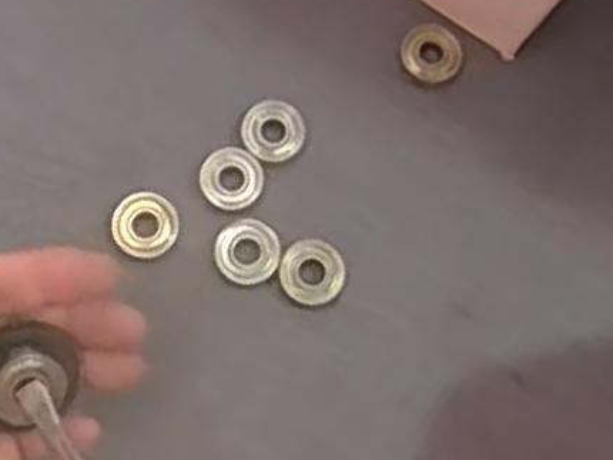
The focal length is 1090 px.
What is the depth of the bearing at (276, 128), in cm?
36.5
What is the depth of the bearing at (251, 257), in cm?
35.3
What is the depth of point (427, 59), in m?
0.37
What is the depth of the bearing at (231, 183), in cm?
35.9
